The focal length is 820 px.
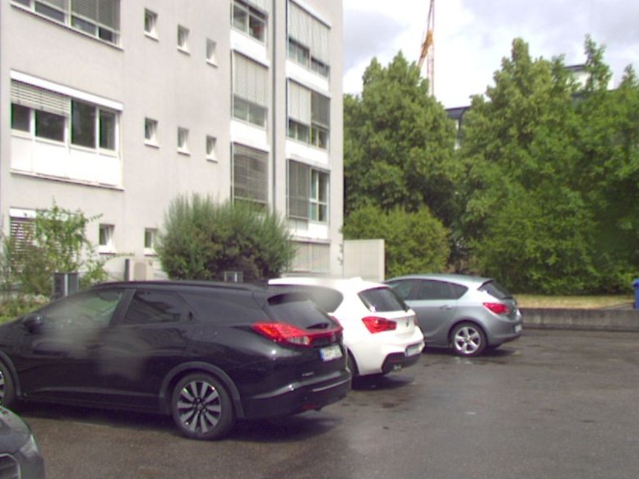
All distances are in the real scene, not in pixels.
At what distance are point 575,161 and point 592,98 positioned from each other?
322cm

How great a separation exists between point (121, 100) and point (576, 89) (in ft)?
56.4

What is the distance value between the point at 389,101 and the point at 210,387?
1549 inches

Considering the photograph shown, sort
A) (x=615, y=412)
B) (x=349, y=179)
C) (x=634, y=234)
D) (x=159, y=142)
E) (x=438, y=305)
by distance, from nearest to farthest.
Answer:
(x=615, y=412), (x=438, y=305), (x=159, y=142), (x=634, y=234), (x=349, y=179)

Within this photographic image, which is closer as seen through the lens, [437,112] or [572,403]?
[572,403]

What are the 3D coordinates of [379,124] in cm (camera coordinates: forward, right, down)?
(4564, 328, -613)

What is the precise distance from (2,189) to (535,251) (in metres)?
17.7

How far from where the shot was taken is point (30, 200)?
18.8 metres

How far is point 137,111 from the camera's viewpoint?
22.8 m

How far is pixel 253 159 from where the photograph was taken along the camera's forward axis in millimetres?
29114

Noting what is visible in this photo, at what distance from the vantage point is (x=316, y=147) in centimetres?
3479

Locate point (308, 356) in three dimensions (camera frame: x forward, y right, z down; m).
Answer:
(7.58, -0.10, 1.06)

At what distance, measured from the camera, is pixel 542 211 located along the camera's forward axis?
93.1ft

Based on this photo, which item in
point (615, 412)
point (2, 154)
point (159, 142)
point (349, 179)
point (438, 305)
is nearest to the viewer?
point (615, 412)

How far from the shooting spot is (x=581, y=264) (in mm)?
28018

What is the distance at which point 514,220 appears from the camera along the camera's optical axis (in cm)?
2839

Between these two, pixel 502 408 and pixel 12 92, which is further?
pixel 12 92

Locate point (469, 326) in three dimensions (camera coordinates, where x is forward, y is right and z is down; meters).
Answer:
(15.16, 2.74, 1.55)

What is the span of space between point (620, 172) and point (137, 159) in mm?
15172

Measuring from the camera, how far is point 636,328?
18932 mm

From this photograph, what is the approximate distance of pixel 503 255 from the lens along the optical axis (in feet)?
94.3

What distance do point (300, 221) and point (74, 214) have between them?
13887mm

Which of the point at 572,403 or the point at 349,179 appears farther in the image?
the point at 349,179
